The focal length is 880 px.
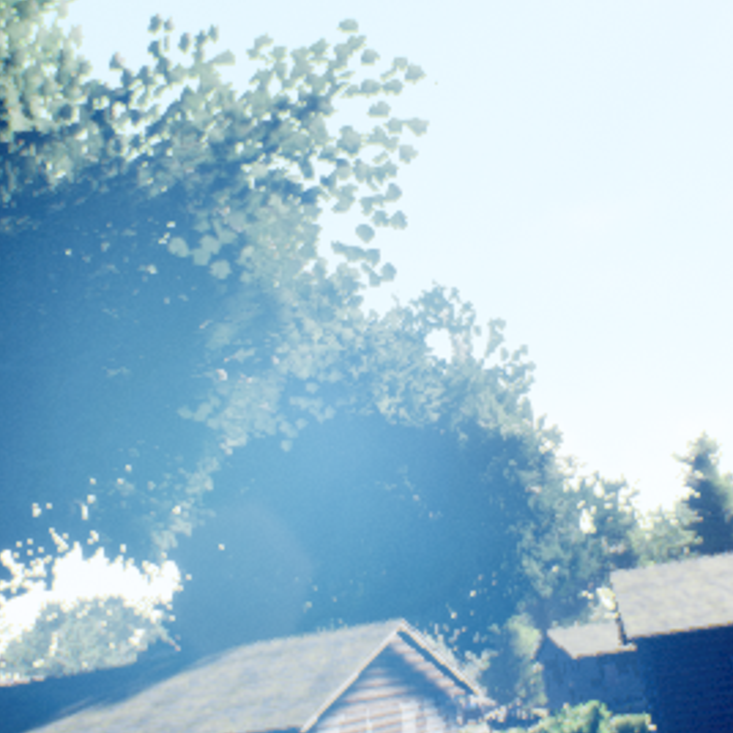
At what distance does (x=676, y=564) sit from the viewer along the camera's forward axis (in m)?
29.1

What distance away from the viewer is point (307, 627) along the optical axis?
147ft

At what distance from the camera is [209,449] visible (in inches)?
782

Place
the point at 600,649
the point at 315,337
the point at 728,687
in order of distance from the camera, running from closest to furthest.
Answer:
the point at 728,687 → the point at 315,337 → the point at 600,649

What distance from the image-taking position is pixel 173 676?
82.8 feet

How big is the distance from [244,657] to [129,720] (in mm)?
3961

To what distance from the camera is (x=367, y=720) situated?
74.4 feet

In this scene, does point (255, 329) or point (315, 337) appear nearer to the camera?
point (255, 329)

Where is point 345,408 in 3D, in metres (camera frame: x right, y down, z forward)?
(-0.78, 1.76, 35.72)

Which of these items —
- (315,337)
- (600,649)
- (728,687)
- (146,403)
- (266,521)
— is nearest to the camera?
(146,403)

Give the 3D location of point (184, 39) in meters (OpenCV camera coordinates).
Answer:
(-3.42, -6.18, 16.79)

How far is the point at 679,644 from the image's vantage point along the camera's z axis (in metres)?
24.1

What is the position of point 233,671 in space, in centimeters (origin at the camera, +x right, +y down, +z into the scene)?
(-359, 837, 2411)

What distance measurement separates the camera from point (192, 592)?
141 feet

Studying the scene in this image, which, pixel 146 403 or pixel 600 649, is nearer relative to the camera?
pixel 146 403

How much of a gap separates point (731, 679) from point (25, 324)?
66.7 ft

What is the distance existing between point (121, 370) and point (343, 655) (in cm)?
955

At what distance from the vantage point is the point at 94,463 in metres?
26.3

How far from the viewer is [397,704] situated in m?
24.6

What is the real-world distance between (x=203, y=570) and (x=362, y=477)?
15693 mm

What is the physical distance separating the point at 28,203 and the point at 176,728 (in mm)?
12209

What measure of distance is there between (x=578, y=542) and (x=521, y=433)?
9.70 m

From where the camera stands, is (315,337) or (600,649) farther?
(600,649)
